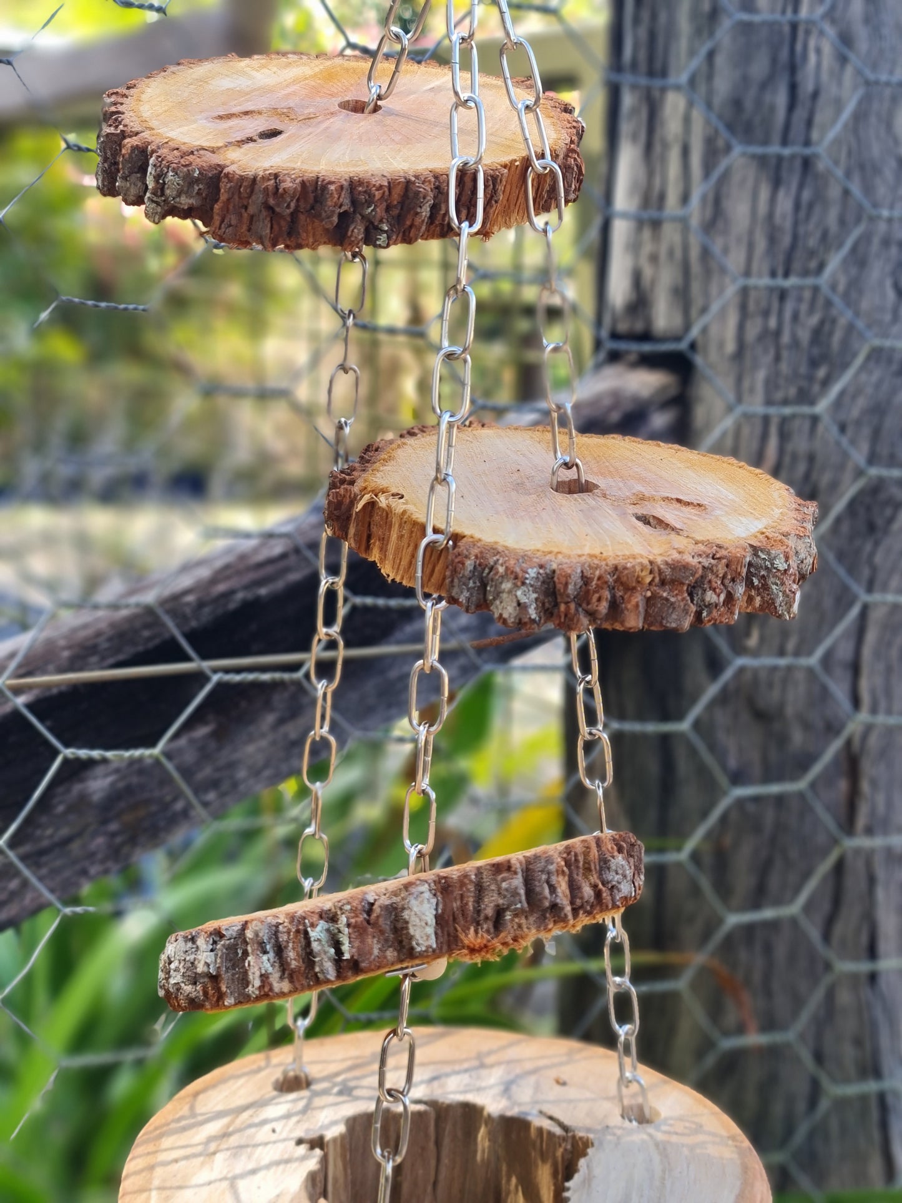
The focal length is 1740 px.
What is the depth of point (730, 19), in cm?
77.3
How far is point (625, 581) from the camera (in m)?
0.471
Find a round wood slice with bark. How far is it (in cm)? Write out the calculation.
Pixel: (318, 152)
Opposite edges: (98, 141), (581, 163)
Apparent size = √((581 − 98)² + (163 − 141)²) = 484 px
Actual size ≈ 14.4 cm
Distance from the camera = focal length × actual size / apparent size = 1740 × 14.4 / 484 = 51.8 cm
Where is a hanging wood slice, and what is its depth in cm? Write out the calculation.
Pixel: (586, 538)
Opposite edges: (326, 502), (813, 556)
Apparent size = √((813 − 326)² + (556 − 502)²) = 490 px
Actual size ≈ 14.0 cm
Distance from the camera = focal length × actual size / apparent size = 1740 × 14.0 / 490 = 49.7 cm
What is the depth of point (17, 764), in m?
0.687
